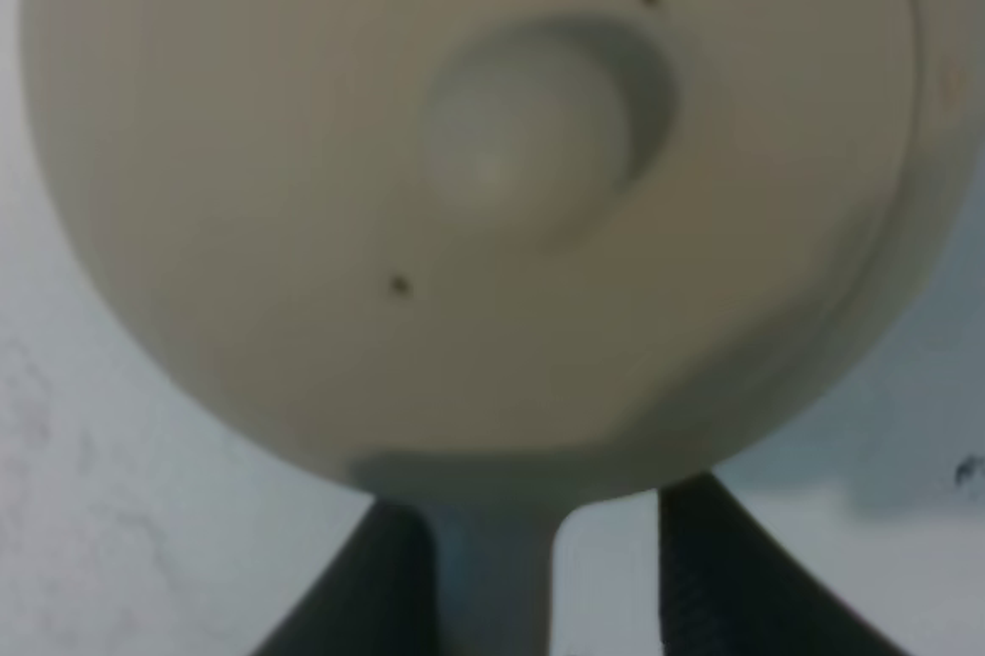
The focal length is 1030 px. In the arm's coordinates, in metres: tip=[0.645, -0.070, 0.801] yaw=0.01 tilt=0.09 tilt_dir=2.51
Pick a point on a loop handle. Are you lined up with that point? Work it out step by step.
Loop handle: at (495, 585)
Going straight down, the gripper lands at: (520, 519)
Offset right in the picture ≈ -0.002 m
Offset up in the picture ≈ 0.007 m, ignoring height (the point only appears below the landing spot because of the viewpoint)
Picture right, in the arm's axes = (cos(yaw), sin(yaw)) = (cos(0.01), sin(0.01)) = (1.000, 0.010)
Picture up, in the arm's axes = (-sin(yaw), cos(yaw)) = (-0.010, 1.000)
Move = offset right × picture right + offset up × picture up = -0.002 × (1.000, 0.010) + 0.007 × (-0.010, 1.000) = (-0.002, 0.007) m
New position = tip + move = (0.645, -0.070) + (-0.002, 0.007) = (0.643, -0.063) m
Distance to move = √((-0.002)² + 0.007²) = 0.007 m
Lined up (within 0.02 m)? 0.007 < 0.02, so yes
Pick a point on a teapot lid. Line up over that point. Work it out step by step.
Teapot lid: at (495, 143)
Going straight down, the gripper lands at: (520, 519)
Offset right in the picture ≈ -0.002 m
Offset up in the picture ≈ 0.051 m
Picture right, in the arm's axes = (cos(yaw), sin(yaw)) = (cos(0.01), sin(0.01)) = (1.000, 0.010)
Picture up, in the arm's axes = (-sin(yaw), cos(yaw)) = (-0.010, 1.000)
Move = offset right × picture right + offset up × picture up = -0.002 × (1.000, 0.010) + 0.051 × (-0.010, 1.000) = (-0.003, 0.051) m
New position = tip + move = (0.645, -0.070) + (-0.003, 0.051) = (0.642, -0.019) m
Distance to move = √((-0.003)² + 0.051²) = 0.051 m
Lined up to begin with (within 0.02 m)? 0.051 ≥ 0.02, so no
